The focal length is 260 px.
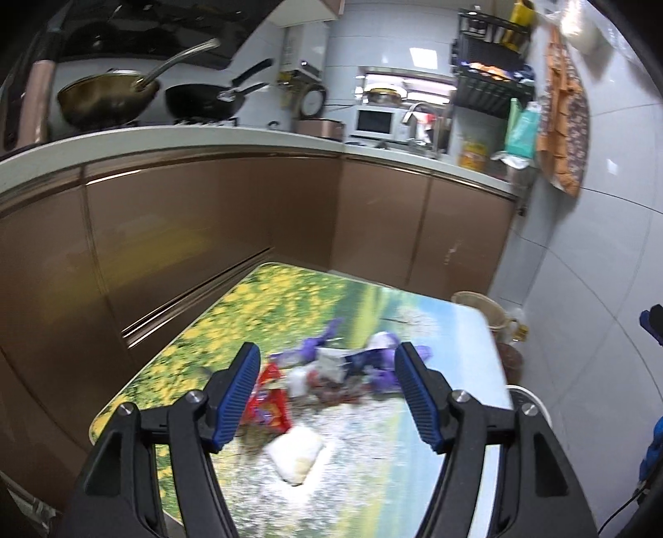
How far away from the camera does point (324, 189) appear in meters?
1.115

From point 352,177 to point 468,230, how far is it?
643 millimetres

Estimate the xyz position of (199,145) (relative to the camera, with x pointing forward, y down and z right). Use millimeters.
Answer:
(435, -284, -273)

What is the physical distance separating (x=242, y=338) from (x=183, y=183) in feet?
1.113

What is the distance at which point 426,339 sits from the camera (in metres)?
0.457

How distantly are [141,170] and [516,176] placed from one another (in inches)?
49.71

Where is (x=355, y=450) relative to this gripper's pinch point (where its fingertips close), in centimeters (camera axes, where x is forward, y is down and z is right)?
(12.6, 17.4, 3.3)

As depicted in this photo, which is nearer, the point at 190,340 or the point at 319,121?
the point at 190,340

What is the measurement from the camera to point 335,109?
158.5 cm

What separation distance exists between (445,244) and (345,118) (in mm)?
1177

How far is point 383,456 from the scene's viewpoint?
0.817ft

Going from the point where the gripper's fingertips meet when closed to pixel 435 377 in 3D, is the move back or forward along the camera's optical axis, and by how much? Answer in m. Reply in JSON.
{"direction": "back", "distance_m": 0.045}

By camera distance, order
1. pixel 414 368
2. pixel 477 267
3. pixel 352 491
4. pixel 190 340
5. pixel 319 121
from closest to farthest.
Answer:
pixel 414 368
pixel 352 491
pixel 190 340
pixel 477 267
pixel 319 121

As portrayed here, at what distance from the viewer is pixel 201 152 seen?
0.449m

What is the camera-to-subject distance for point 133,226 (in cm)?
36.1

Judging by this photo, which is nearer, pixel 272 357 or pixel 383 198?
pixel 272 357

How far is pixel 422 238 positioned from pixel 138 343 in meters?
1.238

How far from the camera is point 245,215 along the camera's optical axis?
0.674 m

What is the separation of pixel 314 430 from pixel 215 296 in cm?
48.2

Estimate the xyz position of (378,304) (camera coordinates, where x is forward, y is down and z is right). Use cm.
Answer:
(55.1, 5.7, 11.0)

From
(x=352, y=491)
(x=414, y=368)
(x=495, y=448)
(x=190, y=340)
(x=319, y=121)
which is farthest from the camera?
(x=319, y=121)

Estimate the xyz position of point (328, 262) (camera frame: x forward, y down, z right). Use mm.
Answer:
(1456, -91, 2)

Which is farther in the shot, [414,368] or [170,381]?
[170,381]

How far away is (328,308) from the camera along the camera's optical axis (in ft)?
1.711

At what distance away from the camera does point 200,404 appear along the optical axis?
6.7cm

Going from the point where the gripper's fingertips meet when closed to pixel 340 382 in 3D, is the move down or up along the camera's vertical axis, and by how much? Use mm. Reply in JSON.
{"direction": "down", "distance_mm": 103}

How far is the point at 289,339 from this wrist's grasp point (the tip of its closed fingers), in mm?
311
